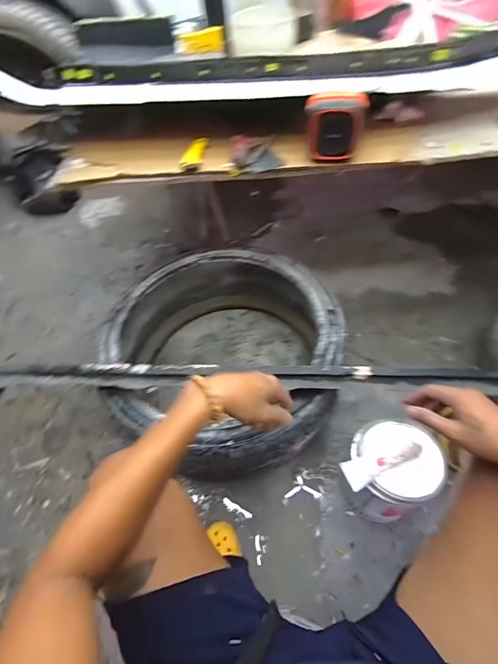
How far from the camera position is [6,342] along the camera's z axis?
1119 mm

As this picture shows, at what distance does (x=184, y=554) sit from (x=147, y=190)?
1493 millimetres

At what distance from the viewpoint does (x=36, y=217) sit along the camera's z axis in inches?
62.50

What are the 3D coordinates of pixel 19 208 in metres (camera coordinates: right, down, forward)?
(-1.109, -0.596, 1.619)

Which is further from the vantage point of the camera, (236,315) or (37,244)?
(37,244)

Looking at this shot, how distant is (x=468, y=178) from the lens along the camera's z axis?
130.6 centimetres

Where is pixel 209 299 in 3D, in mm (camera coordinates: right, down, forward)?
(-132, -108, 1122)

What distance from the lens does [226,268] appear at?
1.09 meters

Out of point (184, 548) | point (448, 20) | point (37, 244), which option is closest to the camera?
point (184, 548)

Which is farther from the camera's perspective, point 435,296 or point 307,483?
point 435,296

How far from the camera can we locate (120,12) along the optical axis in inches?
53.38

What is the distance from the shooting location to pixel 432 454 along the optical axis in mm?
642

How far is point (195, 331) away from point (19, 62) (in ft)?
3.81

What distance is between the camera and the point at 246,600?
0.48 m

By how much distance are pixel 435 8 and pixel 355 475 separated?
120.9 cm

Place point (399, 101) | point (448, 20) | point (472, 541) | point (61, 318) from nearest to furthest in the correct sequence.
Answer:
point (472, 541) → point (399, 101) → point (448, 20) → point (61, 318)

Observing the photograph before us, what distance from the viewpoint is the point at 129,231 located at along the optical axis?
157.0cm

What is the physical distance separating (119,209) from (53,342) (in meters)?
0.75

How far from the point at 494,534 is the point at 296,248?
1.00 meters

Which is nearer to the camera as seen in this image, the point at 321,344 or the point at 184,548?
the point at 184,548

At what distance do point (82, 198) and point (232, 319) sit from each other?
1017 millimetres

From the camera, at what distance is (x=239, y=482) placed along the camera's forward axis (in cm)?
81.0

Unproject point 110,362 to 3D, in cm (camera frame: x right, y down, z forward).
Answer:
(-33.0, 7.3, 79.9)
